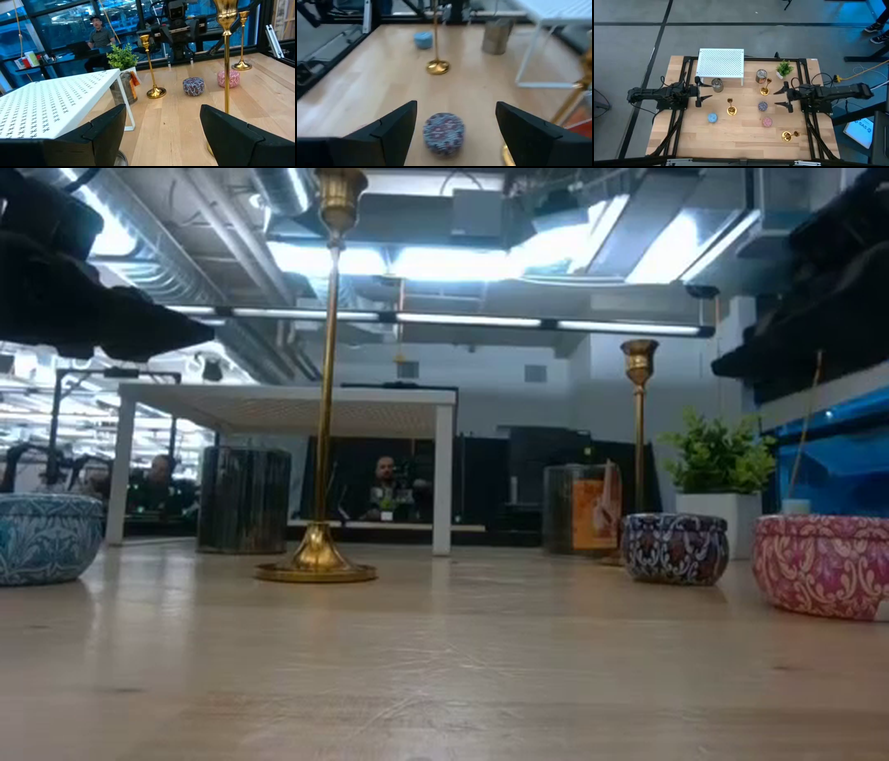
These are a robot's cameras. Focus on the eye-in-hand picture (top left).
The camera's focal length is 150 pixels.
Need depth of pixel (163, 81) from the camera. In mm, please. Roughly 600 millimeters.
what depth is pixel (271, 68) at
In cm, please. Its depth is about 51.5 centimeters.
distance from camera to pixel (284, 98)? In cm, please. Estimated at 36.0 centimeters.
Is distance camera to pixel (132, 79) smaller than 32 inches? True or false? True.
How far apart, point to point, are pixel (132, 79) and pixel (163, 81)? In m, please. Somewhere around 0.155 meters.
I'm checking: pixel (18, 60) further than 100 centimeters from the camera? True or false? True.
